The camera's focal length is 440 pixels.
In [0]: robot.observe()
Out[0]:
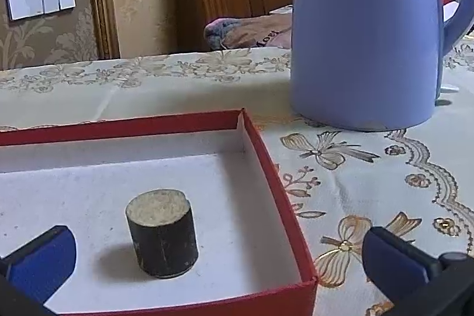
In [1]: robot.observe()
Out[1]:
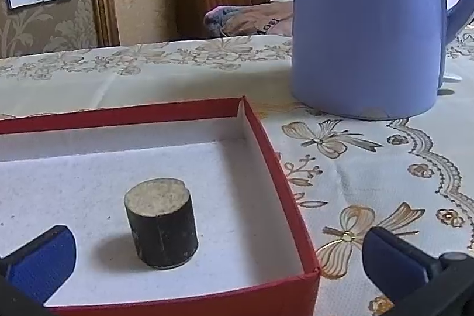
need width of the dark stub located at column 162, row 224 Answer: roughly 0.032 m
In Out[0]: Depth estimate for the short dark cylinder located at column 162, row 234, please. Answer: Somewhere near 0.203 m.
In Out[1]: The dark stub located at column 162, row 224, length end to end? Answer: Probably 0.047 m.
